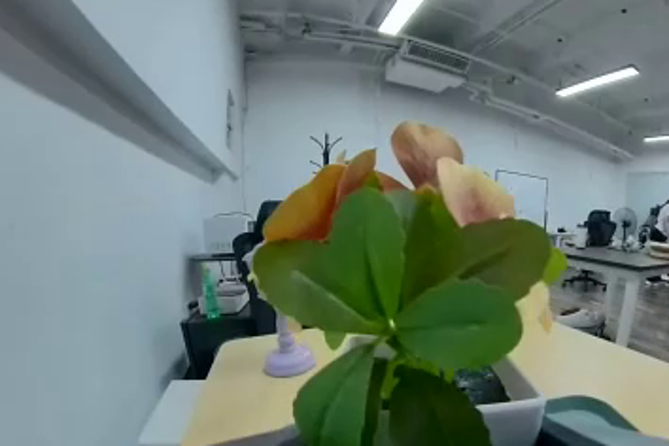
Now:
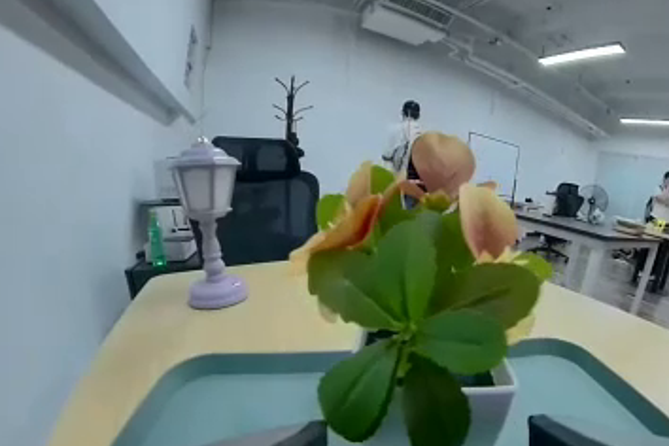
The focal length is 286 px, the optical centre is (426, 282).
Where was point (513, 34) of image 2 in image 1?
[528, 71]
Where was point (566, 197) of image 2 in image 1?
[598, 225]
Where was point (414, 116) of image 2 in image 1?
hidden
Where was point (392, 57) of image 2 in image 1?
[416, 106]
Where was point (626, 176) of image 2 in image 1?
[657, 195]
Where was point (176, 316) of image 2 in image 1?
[255, 383]
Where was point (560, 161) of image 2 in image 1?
[589, 189]
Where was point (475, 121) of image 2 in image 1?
[501, 159]
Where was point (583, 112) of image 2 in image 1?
[606, 136]
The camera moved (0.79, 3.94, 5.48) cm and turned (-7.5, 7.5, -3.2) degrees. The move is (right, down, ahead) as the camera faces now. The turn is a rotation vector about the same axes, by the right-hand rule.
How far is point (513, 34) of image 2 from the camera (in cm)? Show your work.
Match in image 1: (528, 71)
Lens distortion: too large to triangulate
Depth by eye ≈ 377.3 cm
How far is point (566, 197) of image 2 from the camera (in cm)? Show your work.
Match in image 1: (598, 225)
Lens distortion: too large to triangulate
Depth by eye ≈ 374.5 cm
